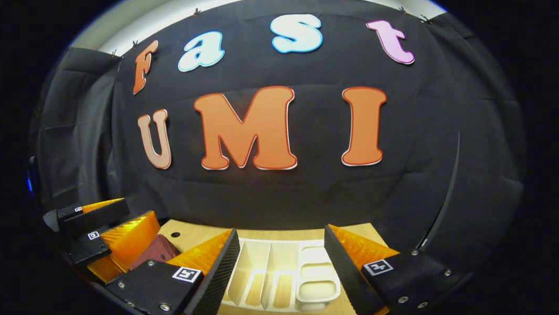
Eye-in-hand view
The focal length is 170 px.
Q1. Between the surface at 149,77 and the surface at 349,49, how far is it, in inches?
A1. about 33 in

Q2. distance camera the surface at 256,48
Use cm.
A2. about 46 cm

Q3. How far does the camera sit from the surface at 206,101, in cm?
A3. about 50 cm

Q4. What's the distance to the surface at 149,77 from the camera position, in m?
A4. about 0.51 m

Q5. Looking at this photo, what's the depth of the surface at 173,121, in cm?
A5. about 54 cm

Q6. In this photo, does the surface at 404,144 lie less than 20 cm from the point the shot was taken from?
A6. no

